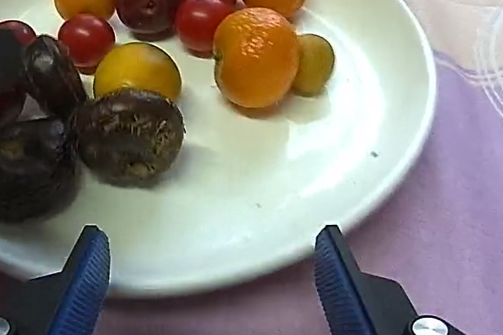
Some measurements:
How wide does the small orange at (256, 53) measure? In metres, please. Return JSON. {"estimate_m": 0.037}
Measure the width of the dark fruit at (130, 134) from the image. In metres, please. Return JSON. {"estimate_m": 0.042}
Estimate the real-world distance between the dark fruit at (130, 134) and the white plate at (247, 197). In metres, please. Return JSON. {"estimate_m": 0.052}
